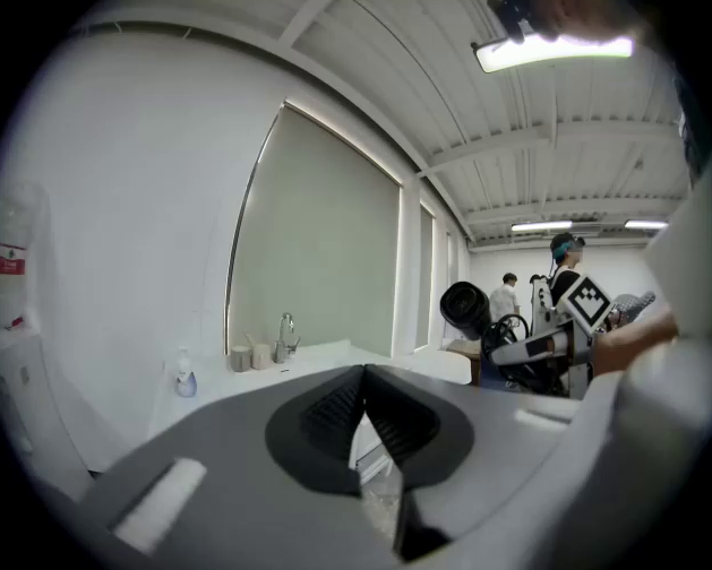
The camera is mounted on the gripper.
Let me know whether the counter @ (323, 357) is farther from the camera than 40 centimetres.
yes
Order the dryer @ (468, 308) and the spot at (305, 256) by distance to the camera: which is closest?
the dryer @ (468, 308)
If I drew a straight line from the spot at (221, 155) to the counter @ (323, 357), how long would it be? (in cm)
118 centimetres
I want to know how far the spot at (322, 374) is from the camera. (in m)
0.09 metres
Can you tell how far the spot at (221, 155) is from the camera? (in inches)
23 inches
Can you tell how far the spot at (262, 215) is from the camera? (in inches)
34 inches
